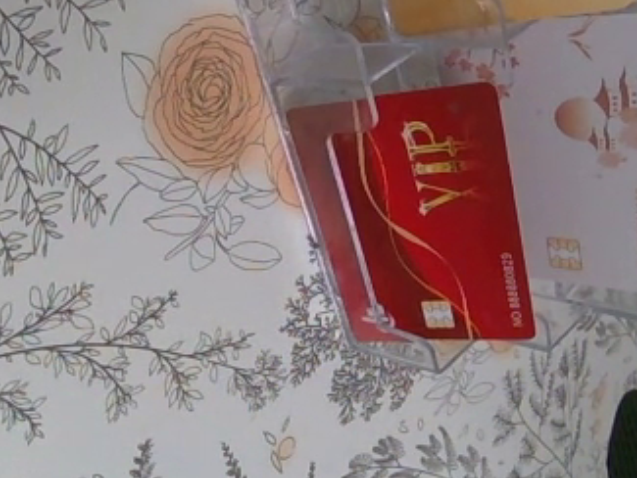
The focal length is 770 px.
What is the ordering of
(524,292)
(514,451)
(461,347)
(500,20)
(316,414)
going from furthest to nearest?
(514,451) > (461,347) > (316,414) > (524,292) > (500,20)

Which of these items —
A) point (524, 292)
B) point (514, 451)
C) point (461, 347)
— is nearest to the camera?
point (524, 292)

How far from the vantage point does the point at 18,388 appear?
6.68 inches

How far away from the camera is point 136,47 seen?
16.8 centimetres

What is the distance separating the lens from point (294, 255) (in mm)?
225

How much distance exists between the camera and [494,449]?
348 millimetres

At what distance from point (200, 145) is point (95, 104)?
3.3 cm

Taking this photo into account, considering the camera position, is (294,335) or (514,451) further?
(514,451)

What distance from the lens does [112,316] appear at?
0.184m

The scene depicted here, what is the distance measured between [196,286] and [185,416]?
1.44 inches

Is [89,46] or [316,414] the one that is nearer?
[89,46]

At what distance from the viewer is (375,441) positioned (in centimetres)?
28.1

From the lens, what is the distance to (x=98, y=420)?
0.189 meters

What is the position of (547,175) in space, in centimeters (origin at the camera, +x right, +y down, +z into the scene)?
(6.2, -1.8, 21.6)

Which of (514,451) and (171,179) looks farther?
(514,451)

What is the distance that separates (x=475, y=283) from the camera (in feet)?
0.739

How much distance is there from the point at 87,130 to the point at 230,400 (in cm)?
9.3

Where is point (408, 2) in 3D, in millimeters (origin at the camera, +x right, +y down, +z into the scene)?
(22, -58, 185)

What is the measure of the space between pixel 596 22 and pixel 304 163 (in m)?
0.080

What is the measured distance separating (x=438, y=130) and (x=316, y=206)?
4.3 cm

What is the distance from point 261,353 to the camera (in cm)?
22.6

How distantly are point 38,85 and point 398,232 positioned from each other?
0.109 metres

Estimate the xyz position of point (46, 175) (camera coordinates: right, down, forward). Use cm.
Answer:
(-5.9, -1.4, 16.0)
